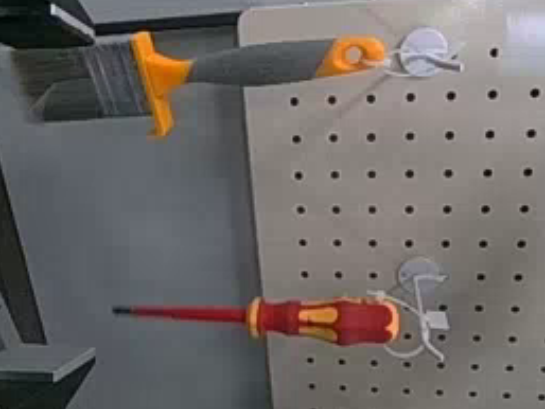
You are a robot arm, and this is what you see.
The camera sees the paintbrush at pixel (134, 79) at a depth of 28 centimeters.
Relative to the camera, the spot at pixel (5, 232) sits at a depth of 47 centimeters.
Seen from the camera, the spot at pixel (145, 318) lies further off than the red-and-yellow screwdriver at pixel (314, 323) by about 18 centimeters.
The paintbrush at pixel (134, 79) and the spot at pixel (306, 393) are 32 centimeters apart.
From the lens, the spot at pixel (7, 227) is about 47 centimeters away.
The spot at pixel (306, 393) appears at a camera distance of 43 centimeters.
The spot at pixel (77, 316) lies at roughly 50 centimeters from the camera.
